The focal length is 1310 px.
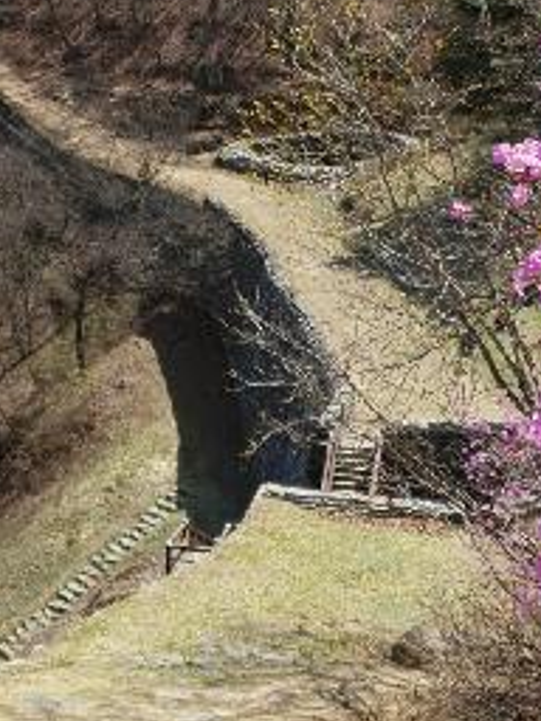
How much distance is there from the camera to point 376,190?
2475 centimetres

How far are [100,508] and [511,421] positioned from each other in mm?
15831

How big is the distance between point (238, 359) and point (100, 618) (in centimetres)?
1478

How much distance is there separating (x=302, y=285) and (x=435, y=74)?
7.95 meters

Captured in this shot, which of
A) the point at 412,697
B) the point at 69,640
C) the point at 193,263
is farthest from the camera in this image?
the point at 193,263

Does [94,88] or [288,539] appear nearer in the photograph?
[288,539]

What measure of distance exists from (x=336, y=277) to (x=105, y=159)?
9545 millimetres

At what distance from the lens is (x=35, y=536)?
22.3m

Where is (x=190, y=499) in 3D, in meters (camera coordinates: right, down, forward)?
(-1.33, 2.28, 22.10)

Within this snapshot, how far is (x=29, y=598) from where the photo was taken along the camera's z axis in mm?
20370

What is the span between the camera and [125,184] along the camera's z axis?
2915cm

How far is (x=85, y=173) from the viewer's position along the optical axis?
3014 cm

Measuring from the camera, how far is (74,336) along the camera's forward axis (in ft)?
91.4

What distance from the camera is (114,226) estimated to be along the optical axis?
91.4 feet

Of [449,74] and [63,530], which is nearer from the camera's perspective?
[63,530]

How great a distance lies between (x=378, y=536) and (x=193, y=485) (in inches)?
374

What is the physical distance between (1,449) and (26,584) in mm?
5950

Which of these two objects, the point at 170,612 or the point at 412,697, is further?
the point at 170,612

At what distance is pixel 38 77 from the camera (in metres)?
37.0

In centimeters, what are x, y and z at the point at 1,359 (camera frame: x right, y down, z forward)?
(-566, -5, 2771)

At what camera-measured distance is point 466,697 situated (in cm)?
705

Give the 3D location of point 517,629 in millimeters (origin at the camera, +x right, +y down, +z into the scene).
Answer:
(1242, 1343, 6798)

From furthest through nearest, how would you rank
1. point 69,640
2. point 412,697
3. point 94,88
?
point 94,88 → point 69,640 → point 412,697
